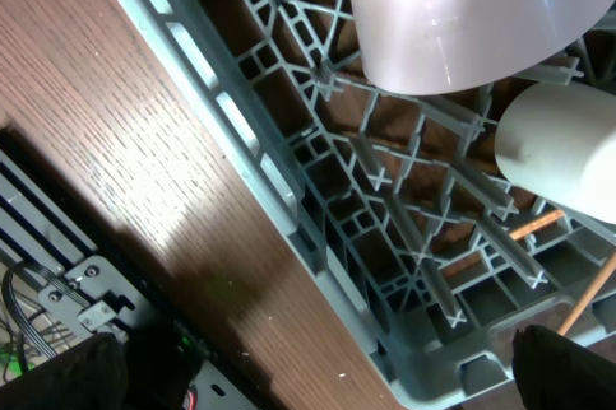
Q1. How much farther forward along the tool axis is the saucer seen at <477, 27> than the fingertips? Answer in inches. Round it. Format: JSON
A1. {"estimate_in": 4}

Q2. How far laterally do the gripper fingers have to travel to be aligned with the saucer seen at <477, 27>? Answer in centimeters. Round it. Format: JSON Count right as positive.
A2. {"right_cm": 6}

